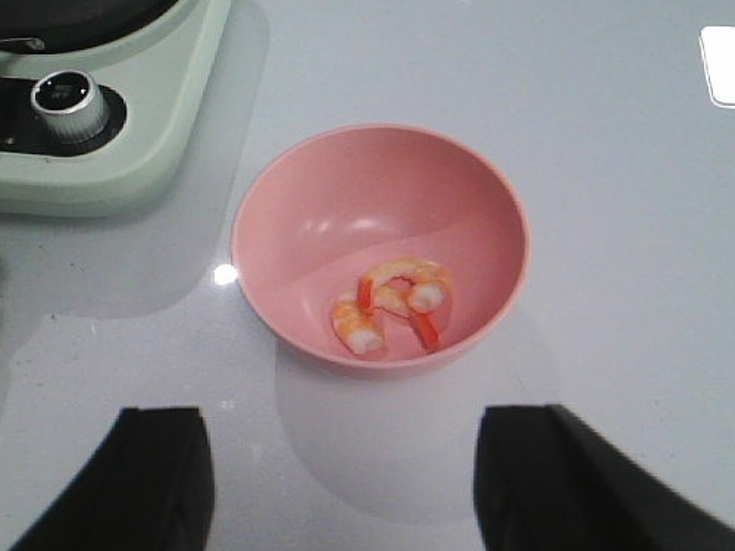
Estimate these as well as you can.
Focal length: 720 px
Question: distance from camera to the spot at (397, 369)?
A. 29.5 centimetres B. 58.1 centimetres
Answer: A

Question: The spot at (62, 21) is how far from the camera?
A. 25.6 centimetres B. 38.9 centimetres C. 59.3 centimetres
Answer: B

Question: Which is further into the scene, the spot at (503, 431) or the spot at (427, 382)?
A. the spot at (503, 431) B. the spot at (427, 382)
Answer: B

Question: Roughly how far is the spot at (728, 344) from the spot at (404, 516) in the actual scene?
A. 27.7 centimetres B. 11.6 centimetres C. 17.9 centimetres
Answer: C

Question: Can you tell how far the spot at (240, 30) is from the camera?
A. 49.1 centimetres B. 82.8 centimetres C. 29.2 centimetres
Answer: A

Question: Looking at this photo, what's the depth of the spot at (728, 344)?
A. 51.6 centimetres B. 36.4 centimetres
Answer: B

